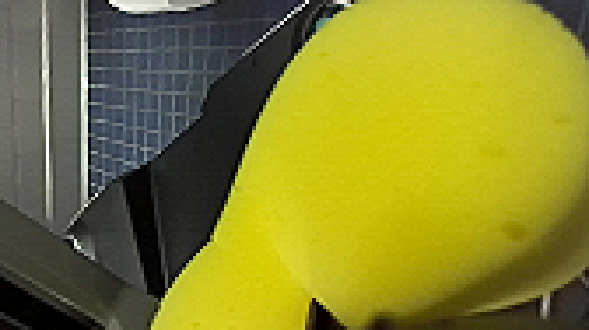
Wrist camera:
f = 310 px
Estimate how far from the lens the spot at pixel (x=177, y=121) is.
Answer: Estimated at 0.754 metres.
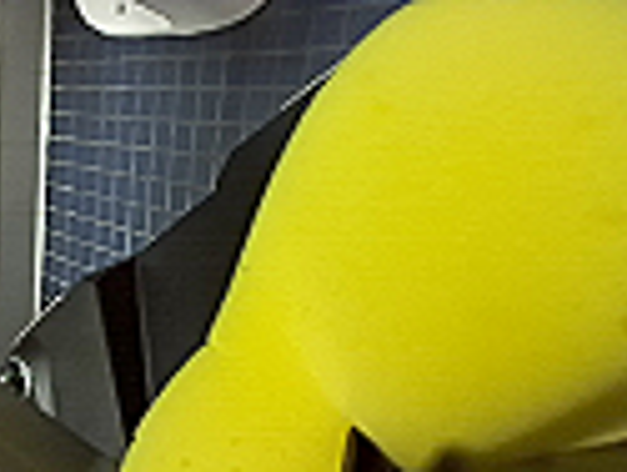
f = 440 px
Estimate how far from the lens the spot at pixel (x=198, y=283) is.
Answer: Estimated at 0.411 metres.
